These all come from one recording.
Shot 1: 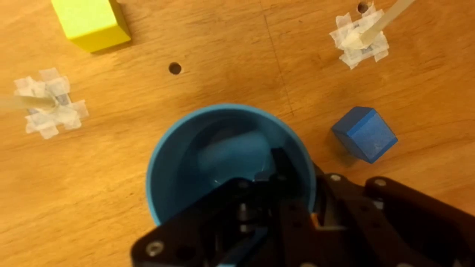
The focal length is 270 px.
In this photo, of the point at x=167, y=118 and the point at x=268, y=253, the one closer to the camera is the point at x=268, y=253.
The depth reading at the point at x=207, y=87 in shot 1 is 0.219 metres.
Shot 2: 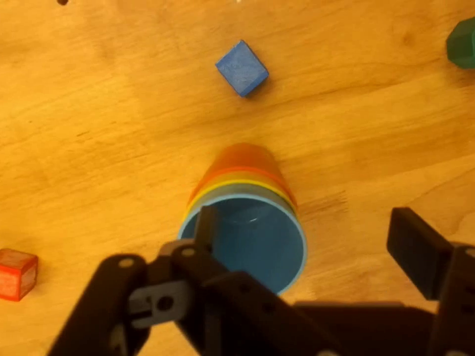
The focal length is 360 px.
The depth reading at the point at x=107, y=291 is 0.097 metres.
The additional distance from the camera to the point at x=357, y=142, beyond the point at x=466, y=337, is 0.245 metres.
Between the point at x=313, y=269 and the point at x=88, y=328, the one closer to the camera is the point at x=88, y=328.
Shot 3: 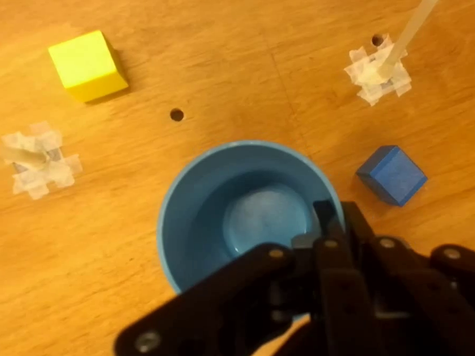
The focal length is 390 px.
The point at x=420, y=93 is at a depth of 0.290 metres.
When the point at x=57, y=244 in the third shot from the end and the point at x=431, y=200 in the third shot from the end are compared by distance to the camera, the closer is the point at x=431, y=200 in the third shot from the end.
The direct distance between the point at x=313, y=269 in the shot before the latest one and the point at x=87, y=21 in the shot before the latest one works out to 0.300 metres.
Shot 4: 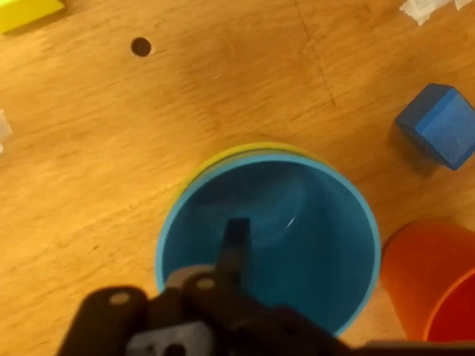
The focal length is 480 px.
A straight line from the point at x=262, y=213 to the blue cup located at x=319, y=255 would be 0.045 metres long.
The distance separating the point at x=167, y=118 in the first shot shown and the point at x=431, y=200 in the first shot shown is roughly 0.179 metres.
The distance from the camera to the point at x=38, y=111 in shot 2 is 0.324 metres.
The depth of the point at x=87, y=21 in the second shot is 0.303 metres.
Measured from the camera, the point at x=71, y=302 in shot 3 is 0.284 metres away.
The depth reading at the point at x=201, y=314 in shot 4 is 0.110 metres.
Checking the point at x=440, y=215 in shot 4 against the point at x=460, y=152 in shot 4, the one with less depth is the point at x=460, y=152 in shot 4.
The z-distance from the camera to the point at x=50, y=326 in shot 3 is 0.284 metres.
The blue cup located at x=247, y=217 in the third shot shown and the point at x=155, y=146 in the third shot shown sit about 0.099 metres from each other.
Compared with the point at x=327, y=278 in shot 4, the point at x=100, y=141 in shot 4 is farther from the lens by 0.055 metres.
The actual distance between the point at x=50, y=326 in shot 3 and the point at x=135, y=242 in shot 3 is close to 0.083 metres.
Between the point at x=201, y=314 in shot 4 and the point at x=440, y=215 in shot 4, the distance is 0.210 metres.
